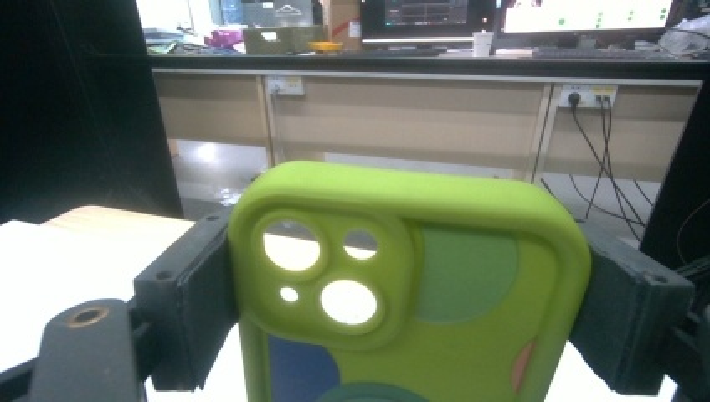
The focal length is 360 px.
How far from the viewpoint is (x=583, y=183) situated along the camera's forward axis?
162.7 cm

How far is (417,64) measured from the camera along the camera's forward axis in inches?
41.94

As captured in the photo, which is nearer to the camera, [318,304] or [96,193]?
[318,304]

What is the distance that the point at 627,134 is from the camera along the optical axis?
1311 mm

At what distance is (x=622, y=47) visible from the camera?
5.084ft

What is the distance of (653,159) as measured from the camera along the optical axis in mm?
1326

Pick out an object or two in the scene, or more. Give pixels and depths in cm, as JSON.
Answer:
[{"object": "green phone case", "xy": [411, 277], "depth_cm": 7.9}]

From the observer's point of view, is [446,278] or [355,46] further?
[355,46]

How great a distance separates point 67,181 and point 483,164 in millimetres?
1652

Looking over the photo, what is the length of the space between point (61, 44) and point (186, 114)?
2.258 ft

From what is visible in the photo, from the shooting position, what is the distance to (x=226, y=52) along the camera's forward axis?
1.721 meters

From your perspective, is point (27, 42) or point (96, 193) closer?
point (27, 42)

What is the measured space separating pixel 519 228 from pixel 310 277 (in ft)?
0.151

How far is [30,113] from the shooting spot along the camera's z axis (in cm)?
121.9

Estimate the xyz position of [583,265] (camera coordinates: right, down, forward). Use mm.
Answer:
(47, 13, 74)

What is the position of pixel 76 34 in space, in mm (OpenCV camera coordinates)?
(-931, -565, 1207)

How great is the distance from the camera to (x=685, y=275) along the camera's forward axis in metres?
0.982

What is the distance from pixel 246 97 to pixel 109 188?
0.697 m
